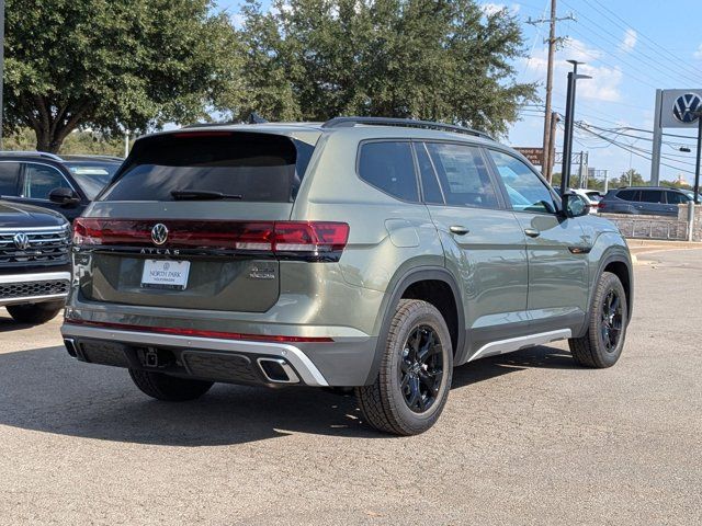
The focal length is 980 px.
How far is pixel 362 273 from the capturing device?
17.5ft

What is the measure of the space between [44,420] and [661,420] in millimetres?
4038

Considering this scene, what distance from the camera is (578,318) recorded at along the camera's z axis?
7836 millimetres

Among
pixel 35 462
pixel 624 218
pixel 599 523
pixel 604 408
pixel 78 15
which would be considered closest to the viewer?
pixel 599 523

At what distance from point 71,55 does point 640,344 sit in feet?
64.6

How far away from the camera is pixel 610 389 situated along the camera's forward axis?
753cm

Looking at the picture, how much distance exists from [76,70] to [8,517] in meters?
23.1

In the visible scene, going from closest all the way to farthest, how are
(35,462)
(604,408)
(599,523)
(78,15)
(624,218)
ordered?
(599,523) < (35,462) < (604,408) < (78,15) < (624,218)

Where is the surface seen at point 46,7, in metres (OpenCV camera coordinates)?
(-7.55, -6.35, 24.20)

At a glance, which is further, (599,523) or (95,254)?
(95,254)

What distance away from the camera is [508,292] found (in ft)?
22.2

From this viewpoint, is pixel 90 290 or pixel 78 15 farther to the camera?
pixel 78 15

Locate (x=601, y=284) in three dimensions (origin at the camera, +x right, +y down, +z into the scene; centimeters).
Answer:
(209, 18, 816)

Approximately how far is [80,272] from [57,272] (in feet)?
12.7

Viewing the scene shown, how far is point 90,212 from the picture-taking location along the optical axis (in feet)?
19.4

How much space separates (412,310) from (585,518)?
1.69 metres

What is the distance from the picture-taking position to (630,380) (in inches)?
312

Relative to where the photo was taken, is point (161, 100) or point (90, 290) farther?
point (161, 100)

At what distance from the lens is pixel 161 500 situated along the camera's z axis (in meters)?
4.64

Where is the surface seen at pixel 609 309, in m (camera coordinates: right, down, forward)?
(2.24, 0.40, 8.46)

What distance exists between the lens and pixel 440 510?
180 inches

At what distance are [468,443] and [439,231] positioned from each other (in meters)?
1.29

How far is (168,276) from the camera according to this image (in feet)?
18.0
